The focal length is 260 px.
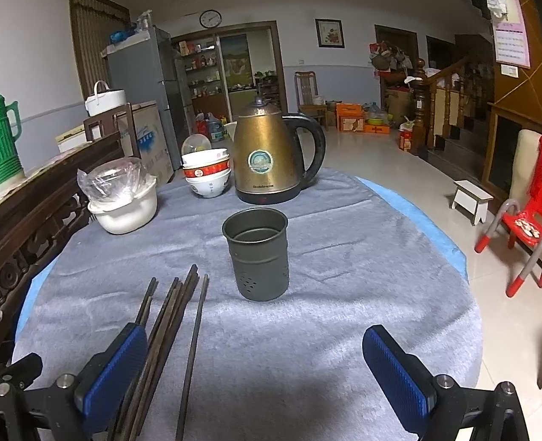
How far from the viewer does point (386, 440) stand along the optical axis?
0.16m

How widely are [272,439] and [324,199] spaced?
48.3 centimetres

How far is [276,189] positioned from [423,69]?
10.091 feet

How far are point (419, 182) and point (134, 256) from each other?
2.38 meters

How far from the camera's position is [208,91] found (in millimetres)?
4214

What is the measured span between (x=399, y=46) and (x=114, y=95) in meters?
4.99

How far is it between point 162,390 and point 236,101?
5194mm

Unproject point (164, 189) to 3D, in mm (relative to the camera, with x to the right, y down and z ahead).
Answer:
(-324, -101, 753)

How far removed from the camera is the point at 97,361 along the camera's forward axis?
0.219 ft

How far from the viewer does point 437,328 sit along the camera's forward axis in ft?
0.84

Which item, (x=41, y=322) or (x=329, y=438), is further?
(x=41, y=322)

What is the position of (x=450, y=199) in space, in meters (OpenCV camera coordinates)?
(1.507, -0.214, 1.819)

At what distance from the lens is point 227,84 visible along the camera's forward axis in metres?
4.30

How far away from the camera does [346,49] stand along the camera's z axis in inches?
152.34

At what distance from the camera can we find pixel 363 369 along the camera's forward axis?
0.774ft

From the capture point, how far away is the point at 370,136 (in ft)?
12.13

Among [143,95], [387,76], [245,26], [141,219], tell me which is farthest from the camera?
[387,76]

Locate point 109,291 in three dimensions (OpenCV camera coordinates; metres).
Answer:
(-0.274, 0.115, 0.372)

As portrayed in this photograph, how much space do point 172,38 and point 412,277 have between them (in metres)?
4.96

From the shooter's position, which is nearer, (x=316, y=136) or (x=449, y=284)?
(x=449, y=284)

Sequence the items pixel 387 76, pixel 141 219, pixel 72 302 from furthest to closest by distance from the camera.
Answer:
pixel 387 76 → pixel 141 219 → pixel 72 302

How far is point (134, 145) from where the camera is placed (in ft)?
4.83

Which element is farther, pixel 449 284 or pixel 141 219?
pixel 141 219
